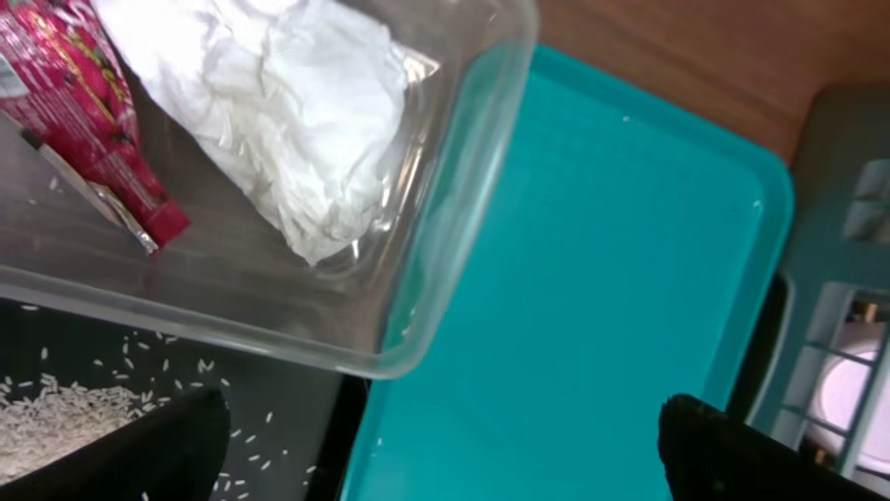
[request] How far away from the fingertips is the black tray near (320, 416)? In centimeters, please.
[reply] 23.2 cm.
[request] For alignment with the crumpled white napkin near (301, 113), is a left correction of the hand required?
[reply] Yes.
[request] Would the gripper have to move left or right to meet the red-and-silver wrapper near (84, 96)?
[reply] Left.
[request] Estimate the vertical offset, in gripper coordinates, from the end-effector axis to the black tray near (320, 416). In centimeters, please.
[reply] Down: 15.7 cm.
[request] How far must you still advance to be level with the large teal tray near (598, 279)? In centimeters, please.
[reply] 23.1 cm.
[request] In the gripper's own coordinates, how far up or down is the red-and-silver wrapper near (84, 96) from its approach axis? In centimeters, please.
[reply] Up: 4.5 cm.
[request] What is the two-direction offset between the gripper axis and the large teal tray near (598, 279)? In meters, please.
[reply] Right: 0.116 m / down: 0.098 m.
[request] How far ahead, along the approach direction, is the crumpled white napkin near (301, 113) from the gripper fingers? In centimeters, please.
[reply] 17.0 cm.
